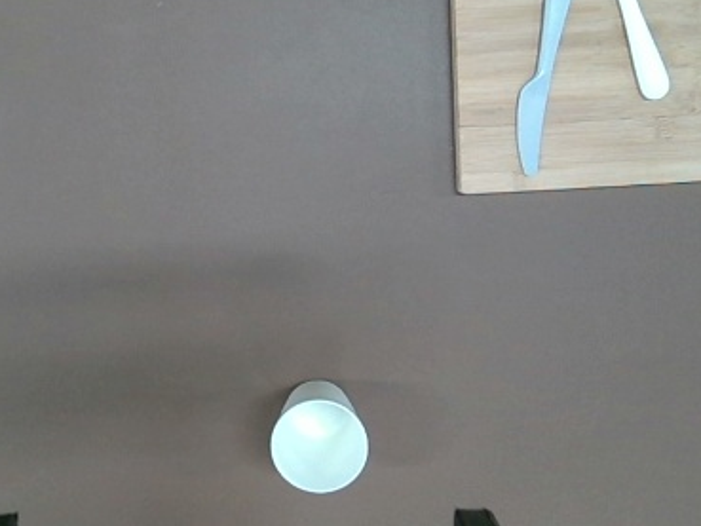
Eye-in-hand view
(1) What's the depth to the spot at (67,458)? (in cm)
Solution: 65.6 cm.
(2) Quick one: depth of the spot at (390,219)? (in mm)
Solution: 635 mm.
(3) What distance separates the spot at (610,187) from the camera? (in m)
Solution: 0.637 m.
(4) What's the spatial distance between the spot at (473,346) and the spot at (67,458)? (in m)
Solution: 0.382 m.
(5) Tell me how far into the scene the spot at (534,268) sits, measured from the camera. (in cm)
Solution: 65.0 cm.
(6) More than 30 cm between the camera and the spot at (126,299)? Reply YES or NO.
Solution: YES.
